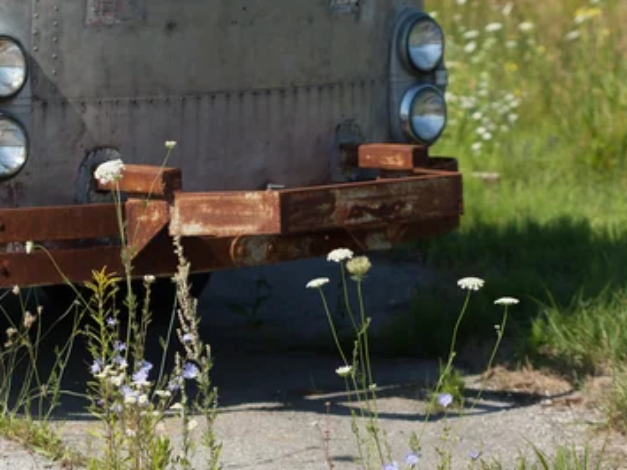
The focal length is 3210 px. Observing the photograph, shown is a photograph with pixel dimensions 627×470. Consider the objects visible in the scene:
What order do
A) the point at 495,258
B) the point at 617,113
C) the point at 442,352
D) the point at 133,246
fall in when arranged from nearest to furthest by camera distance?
the point at 133,246, the point at 442,352, the point at 495,258, the point at 617,113

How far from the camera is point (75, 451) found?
10231 millimetres

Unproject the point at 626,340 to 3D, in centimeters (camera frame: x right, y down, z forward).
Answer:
(120, 40, 1233)

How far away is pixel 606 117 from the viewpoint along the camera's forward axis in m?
18.4

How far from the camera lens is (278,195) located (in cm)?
1054

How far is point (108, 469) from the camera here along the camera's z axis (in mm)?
8839

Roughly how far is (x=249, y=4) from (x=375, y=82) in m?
1.19

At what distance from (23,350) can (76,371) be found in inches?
18.2

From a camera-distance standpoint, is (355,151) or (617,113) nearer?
(355,151)

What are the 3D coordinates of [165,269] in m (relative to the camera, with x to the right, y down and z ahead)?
(-0.51, 0.12, 10.96)

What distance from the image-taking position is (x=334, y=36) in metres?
12.0

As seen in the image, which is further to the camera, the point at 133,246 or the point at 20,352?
the point at 20,352

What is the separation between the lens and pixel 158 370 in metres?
12.7

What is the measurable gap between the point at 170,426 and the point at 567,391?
73.6 inches

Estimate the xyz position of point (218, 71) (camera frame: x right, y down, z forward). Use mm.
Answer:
(-338, -578, 11349)

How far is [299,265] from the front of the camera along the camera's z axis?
645 inches

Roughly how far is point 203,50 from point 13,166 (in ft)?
3.50

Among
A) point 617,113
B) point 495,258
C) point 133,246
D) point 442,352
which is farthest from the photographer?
point 617,113

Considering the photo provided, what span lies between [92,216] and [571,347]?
8.98 ft

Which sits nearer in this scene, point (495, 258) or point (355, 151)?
point (355, 151)

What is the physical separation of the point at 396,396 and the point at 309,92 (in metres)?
1.18

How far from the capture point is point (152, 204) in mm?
10617

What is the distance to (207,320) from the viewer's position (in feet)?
47.2
